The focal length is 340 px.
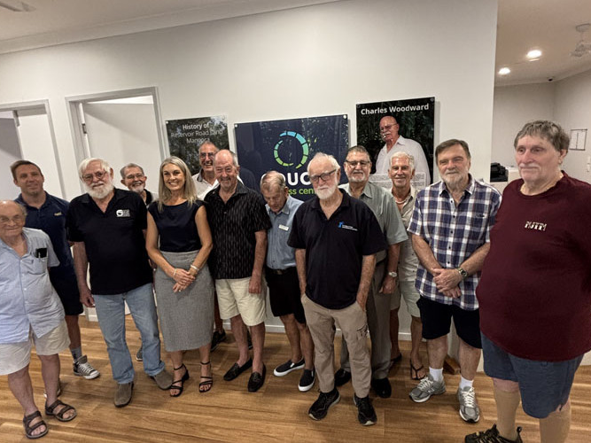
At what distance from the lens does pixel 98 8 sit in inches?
113

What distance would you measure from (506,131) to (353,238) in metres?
7.54

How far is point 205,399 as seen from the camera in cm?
252

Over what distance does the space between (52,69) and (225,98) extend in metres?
1.89

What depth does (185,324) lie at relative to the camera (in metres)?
2.51

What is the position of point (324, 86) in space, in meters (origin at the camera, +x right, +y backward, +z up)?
(0.25, -2.93, 1.16)

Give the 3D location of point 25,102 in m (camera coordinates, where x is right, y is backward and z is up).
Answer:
(-2.84, -3.62, 1.25)

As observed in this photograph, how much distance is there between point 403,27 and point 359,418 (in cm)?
286

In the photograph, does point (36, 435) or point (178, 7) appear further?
point (178, 7)

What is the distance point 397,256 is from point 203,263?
1.33 meters

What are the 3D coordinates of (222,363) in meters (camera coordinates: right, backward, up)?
(-0.63, -2.97, -1.23)

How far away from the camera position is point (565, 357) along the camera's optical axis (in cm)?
145

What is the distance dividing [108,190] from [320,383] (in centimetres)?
193

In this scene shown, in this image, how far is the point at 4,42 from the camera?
3483mm

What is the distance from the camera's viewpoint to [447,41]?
2.65 meters

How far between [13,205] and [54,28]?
218cm

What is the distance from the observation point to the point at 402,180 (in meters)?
2.40

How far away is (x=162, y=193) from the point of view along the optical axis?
93.0 inches

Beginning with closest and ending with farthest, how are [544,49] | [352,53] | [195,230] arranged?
[195,230], [352,53], [544,49]

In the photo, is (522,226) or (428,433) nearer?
(522,226)

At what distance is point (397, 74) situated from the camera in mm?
2782

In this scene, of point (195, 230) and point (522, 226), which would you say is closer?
point (522, 226)

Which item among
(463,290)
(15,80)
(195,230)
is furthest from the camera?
(15,80)
